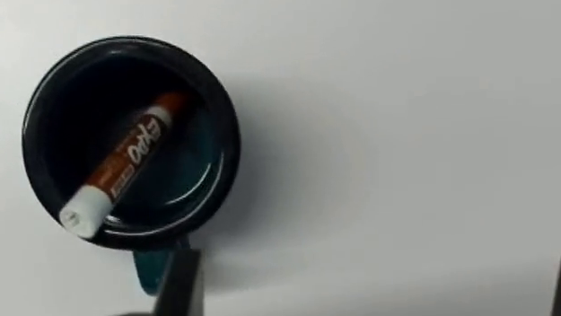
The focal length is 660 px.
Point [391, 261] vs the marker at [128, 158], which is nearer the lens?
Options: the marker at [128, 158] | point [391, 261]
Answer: the marker at [128, 158]
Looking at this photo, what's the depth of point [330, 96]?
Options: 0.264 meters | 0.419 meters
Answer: 0.419 meters
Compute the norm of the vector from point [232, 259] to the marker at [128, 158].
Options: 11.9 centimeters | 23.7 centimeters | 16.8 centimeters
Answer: 11.9 centimeters
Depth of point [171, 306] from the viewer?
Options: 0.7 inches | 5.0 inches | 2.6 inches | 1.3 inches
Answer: 5.0 inches
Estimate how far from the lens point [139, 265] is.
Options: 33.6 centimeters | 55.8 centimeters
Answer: 33.6 centimeters
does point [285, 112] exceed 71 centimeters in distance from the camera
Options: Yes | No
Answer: No
